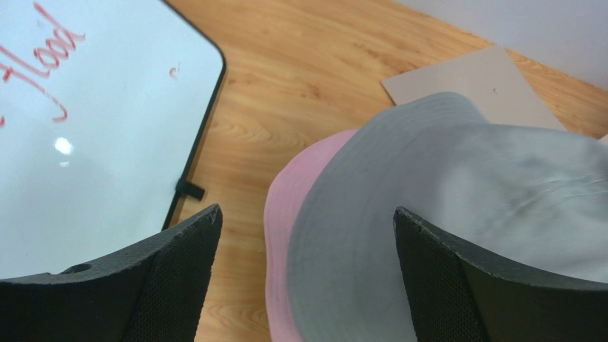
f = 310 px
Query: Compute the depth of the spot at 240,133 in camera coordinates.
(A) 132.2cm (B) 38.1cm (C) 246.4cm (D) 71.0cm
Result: (B) 38.1cm
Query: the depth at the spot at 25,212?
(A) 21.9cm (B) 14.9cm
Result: (A) 21.9cm
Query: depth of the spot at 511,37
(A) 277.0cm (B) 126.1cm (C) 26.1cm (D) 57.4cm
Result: (D) 57.4cm
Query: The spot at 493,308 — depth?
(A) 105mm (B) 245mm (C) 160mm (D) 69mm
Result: (D) 69mm
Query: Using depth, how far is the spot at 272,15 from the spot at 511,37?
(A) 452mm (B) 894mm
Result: (A) 452mm
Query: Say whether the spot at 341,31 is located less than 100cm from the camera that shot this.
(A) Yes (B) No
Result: (A) Yes
